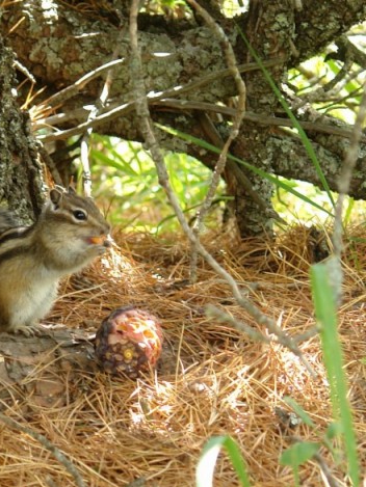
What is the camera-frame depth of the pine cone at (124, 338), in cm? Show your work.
Edge pixels: (130, 306), (130, 377)
True size across the view ~ 4.6 cm
Size in the image = 377 - 306 = 71 px
Focal length ~ 1930 px
Depth = focal length * true size / size in the image = 1930 * 4.6 / 71 = 125.0 cm
